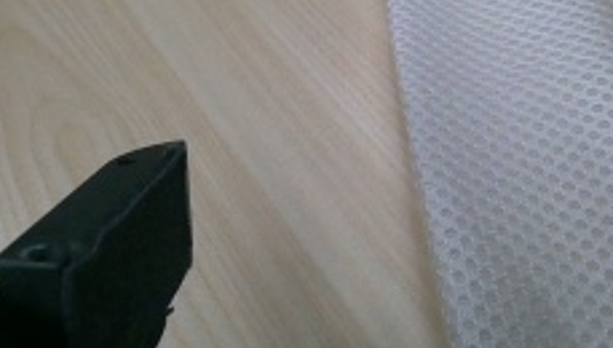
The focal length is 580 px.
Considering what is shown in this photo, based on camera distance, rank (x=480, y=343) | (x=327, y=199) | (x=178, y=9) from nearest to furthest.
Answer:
(x=480, y=343) → (x=327, y=199) → (x=178, y=9)

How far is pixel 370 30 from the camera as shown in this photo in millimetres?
181

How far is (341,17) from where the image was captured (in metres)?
0.185

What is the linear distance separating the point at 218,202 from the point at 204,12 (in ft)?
0.236

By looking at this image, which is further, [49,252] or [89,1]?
[89,1]

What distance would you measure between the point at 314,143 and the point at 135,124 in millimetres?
52

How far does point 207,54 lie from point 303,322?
0.293ft

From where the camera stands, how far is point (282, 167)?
0.514 ft

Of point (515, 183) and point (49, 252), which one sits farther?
point (515, 183)

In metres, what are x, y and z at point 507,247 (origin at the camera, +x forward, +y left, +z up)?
(0.137, -0.048, -0.018)

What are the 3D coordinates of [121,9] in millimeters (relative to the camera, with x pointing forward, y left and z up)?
(196, 61, 55)

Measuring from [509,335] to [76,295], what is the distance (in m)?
0.094

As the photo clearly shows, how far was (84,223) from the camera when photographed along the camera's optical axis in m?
0.073

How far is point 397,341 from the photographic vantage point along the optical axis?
0.130 m

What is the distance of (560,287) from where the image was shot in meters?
0.131

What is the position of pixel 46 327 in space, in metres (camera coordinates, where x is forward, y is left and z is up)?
(0.066, 0.028, -0.016)

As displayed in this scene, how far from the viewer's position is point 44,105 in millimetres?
178

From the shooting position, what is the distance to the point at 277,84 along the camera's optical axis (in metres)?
0.172

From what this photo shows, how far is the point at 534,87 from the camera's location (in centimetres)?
15.9

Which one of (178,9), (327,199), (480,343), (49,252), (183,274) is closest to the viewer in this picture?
(49,252)

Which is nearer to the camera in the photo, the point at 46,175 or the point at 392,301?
the point at 392,301

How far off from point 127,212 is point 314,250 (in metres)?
0.073

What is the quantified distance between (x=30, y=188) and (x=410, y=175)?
0.332 feet
